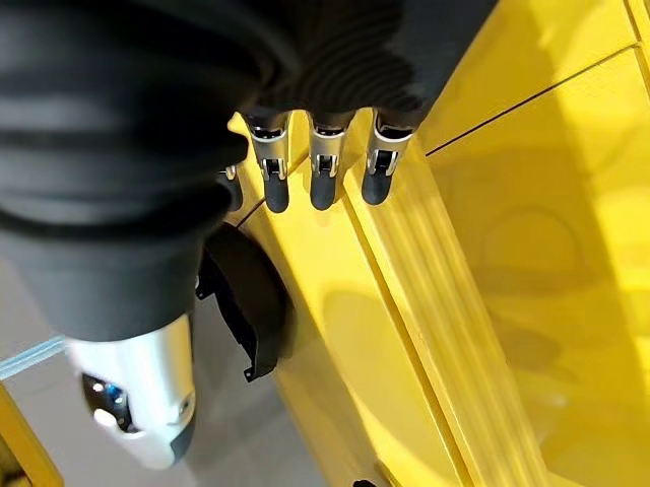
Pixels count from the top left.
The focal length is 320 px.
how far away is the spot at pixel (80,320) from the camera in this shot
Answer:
0.060 m
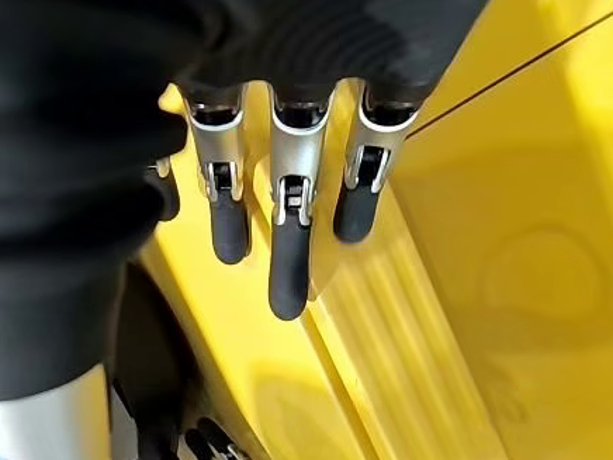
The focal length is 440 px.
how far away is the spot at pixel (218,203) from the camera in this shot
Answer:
0.149 m
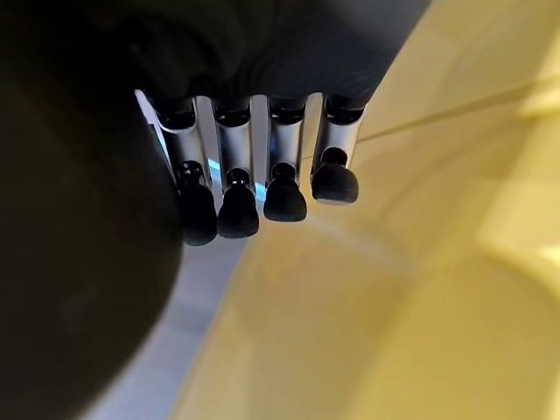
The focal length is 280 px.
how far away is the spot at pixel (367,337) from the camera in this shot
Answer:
0.204 m
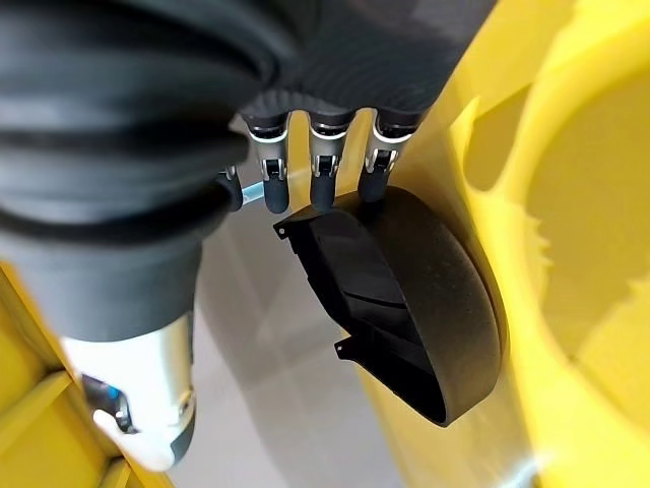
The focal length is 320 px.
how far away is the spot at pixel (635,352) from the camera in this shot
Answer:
0.124 m
